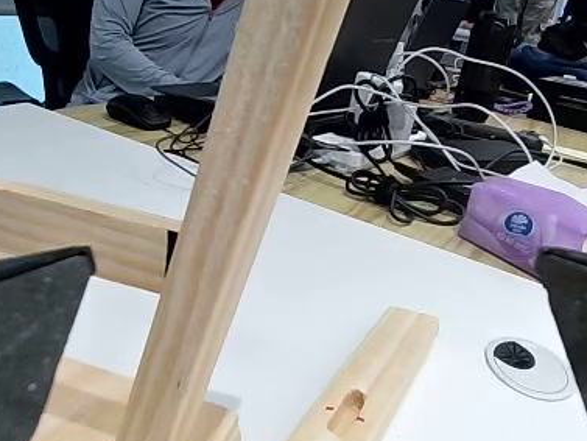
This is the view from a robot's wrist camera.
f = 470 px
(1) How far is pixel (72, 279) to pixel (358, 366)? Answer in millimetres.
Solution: They're about 214 millimetres apart.
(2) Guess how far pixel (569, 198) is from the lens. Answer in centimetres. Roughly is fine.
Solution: It's about 43 centimetres away.
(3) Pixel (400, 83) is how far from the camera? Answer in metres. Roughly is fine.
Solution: That's 0.72 metres.
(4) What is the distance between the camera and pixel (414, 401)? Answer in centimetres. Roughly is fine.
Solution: About 28 centimetres from the camera.
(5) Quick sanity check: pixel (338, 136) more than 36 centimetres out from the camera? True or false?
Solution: true
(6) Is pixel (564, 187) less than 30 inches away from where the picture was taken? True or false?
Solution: true
